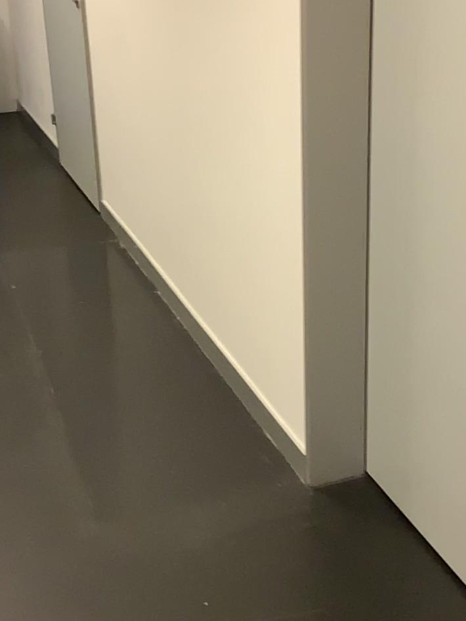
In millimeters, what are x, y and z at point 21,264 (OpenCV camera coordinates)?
(-834, -182, 4136)

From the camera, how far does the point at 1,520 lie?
2523 mm

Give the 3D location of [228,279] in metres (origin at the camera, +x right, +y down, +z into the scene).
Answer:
(-0.01, -0.09, 2.98)

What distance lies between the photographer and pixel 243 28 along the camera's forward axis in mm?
2538

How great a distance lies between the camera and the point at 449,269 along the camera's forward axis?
2.06 m

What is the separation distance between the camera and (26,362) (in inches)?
130

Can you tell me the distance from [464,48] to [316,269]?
2.36ft

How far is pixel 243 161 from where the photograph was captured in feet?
8.84

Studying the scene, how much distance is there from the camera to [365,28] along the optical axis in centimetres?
220

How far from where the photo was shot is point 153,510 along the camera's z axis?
8.38 feet

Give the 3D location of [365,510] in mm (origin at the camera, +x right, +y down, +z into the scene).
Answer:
(319, 479, 2528)

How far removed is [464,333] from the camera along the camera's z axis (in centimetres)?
205

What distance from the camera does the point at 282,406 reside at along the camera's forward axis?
272cm

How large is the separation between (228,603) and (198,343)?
132cm
